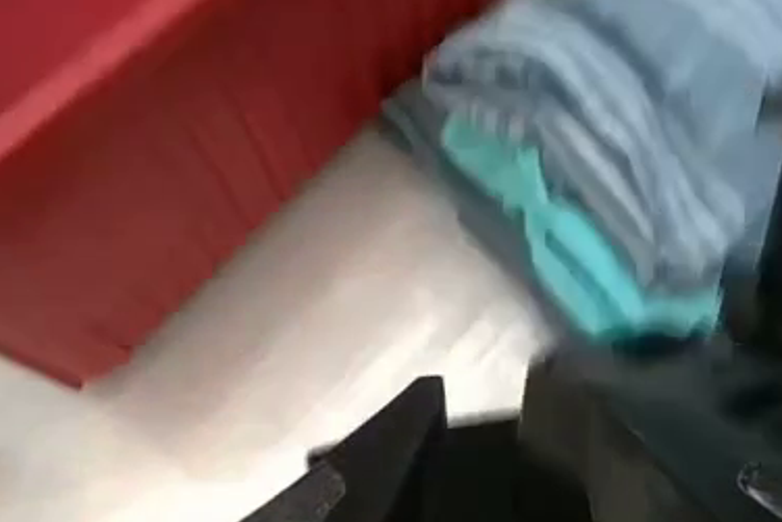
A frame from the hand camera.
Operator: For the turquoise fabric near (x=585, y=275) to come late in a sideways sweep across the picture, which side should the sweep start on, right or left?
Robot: left
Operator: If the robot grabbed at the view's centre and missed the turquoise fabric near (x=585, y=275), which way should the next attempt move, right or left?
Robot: right
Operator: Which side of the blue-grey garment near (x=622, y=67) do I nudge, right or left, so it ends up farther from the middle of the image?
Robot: left
